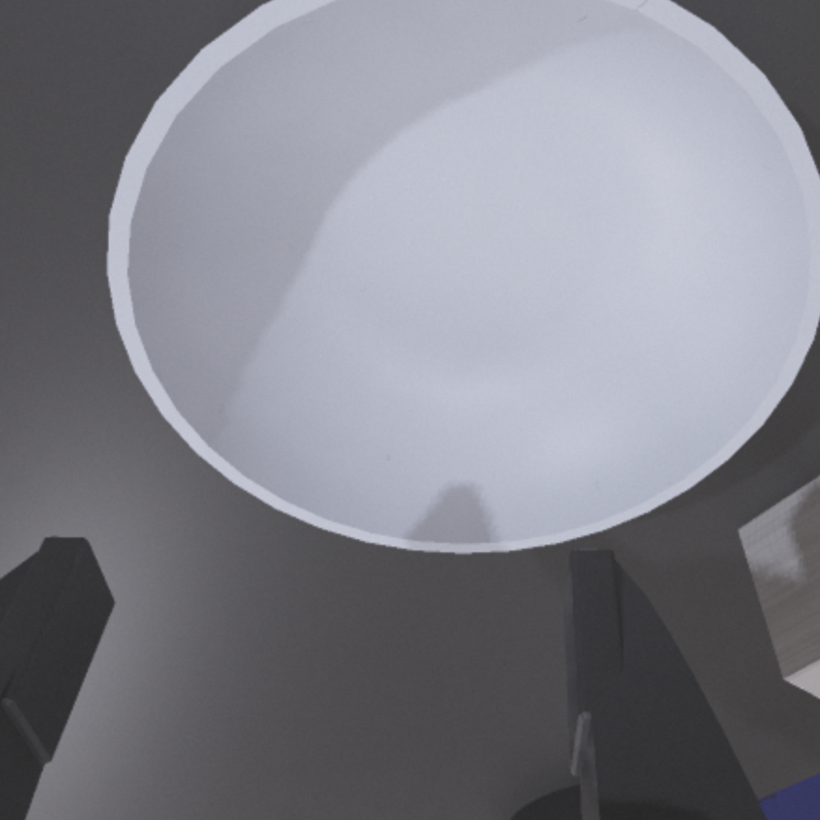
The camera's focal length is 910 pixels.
fingertips to the bowl seen at (468, 263), forward component along the gripper's pointing direction only? 0.076 meters from the fingertips.
Give the along-axis distance from the fingertip plane to the spot at pixel (781, 62). Approximately 0.082 meters.
How far forward along the gripper's pointing direction does the spot at pixel (629, 292) sit relative to the gripper's fingertips? 0.077 meters.
Q: how far are the fingertips from the spot at pixel (774, 339)? I'd put it at 0.091 meters.
Is the bowl seen at (468, 263) positioned to the left or right of the gripper in this frame? I'm going with right.
What's the sideways correction so the jaws line up with the spot at pixel (781, 62)? My estimate is 0.068 meters right.
If the gripper were to line up with the spot at pixel (629, 292), would it shift left or right? That's right.
